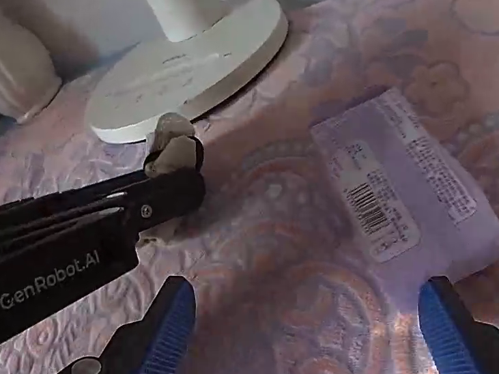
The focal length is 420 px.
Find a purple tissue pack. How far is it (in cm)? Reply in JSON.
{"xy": [424, 220], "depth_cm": 12.3}
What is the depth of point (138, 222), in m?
0.149
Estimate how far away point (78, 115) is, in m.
0.317
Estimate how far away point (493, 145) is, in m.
0.154
